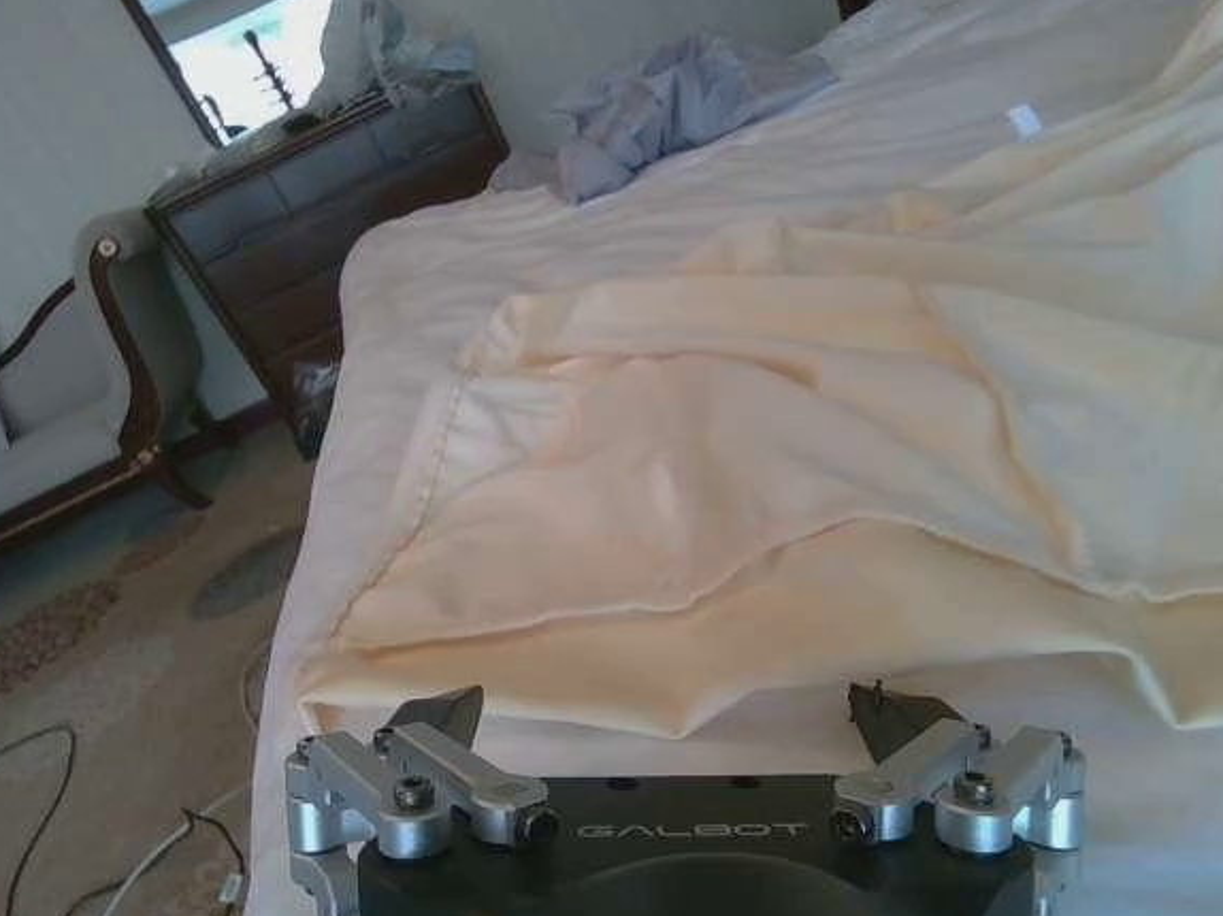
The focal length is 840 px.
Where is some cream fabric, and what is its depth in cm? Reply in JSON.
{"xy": [981, 420], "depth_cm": 25.0}
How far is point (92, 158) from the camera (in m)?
2.932
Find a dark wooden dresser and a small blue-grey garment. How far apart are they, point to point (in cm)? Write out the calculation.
Dark wooden dresser: at (261, 233), depth: about 275.2 cm
Small blue-grey garment: at (699, 86), depth: about 104.4 cm
Offset in the image plane: about 134.2 cm
Depth offset = 275.2 - 104.4 = 170.8 cm
Distance = sqrt(offset in the image plane^2 + depth offset^2) = sqrt(134.2^2 + 170.8^2) = 217.2 cm
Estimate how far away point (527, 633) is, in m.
0.283
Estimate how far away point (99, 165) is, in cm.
294.6
